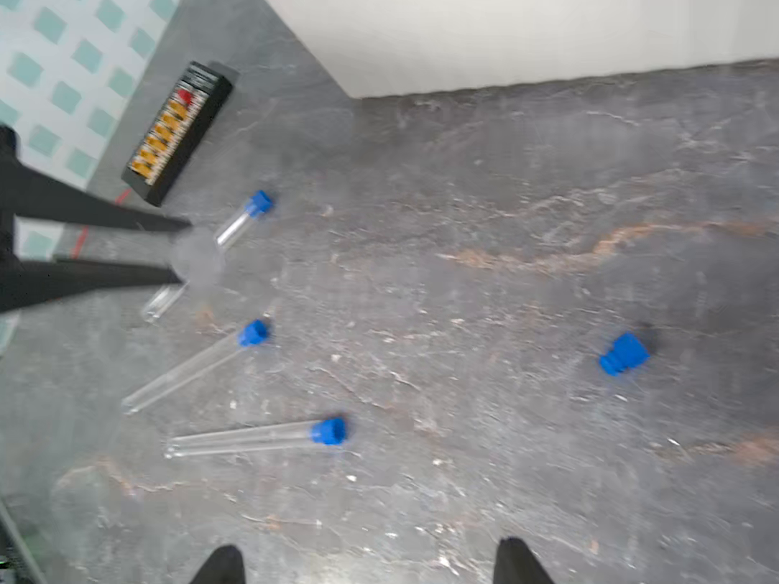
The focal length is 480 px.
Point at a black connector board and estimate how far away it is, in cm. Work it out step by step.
Location: (189, 111)
Endpoints: (137, 192), (214, 70)
Size in the image = √((214 - 137)² + (192 - 70)²) = 144 px
Physical size ≈ 14.2 cm
Distance = focal length × physical size / size in the image = 480 × 14.2 / 144 = 47.3 cm
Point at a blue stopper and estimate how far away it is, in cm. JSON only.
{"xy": [629, 353], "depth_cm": 23.9}
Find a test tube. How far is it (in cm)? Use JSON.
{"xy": [251, 335], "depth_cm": 36.8}
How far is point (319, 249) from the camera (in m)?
0.378
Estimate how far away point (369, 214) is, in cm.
36.3
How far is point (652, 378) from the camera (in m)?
0.241
